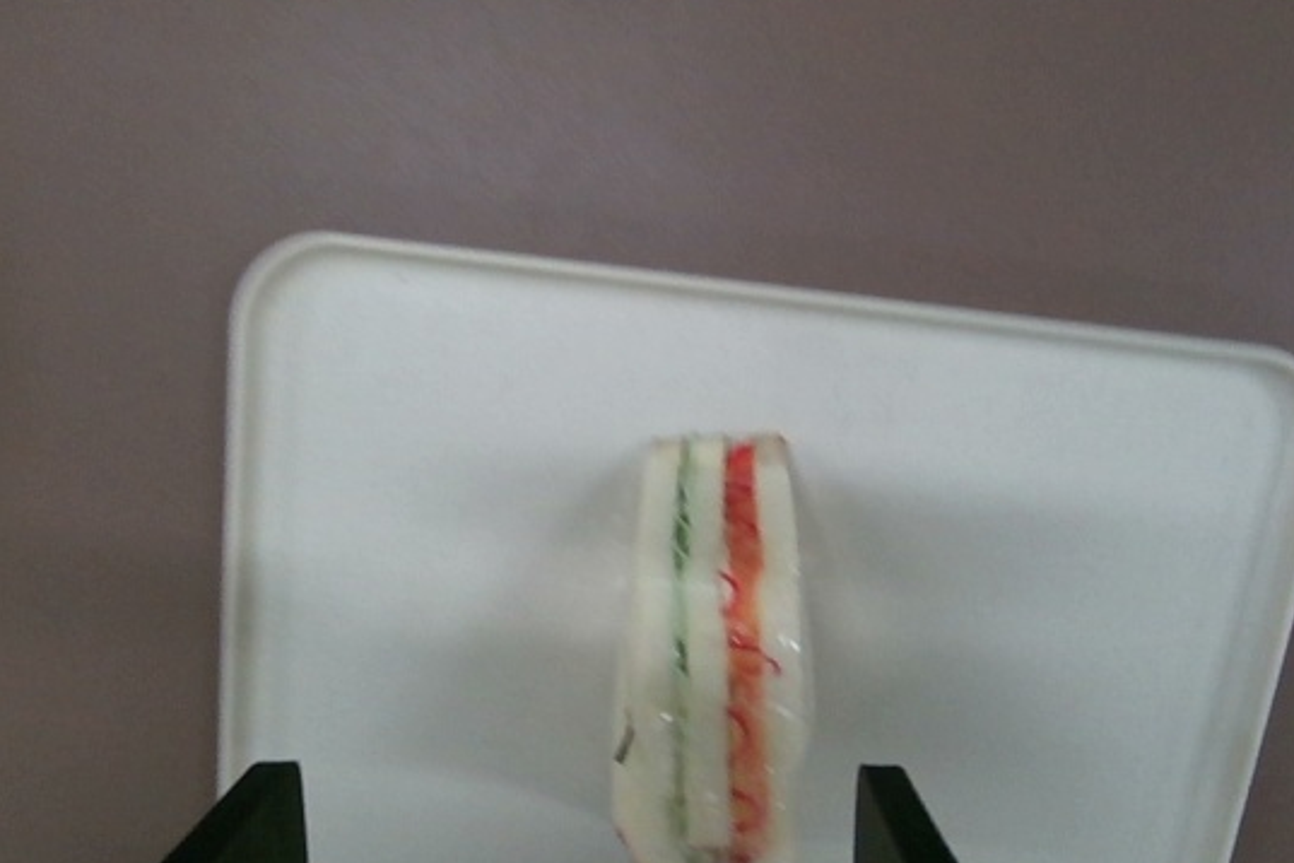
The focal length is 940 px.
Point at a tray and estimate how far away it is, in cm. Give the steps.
Location: (365, 512)
Edge pixels: (223, 577), (1271, 700)
Apparent size = √((1271 - 223)² + (700 - 577)²) = 1055 px
True size ≈ 38.9 cm
Depth = focal length × true size / apparent size = 940 × 38.9 / 1055 = 34.7 cm
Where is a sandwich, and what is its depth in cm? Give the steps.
Location: (712, 668)
Edge pixels: (617, 677), (810, 686)
Apparent size = √((810 - 617)² + (686 - 677)²) = 193 px
True size ≈ 5.8 cm
Depth = focal length × true size / apparent size = 940 × 5.8 / 193 = 28.2 cm
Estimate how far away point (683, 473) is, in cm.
32.3
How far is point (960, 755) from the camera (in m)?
0.35
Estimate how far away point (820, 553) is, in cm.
33.5
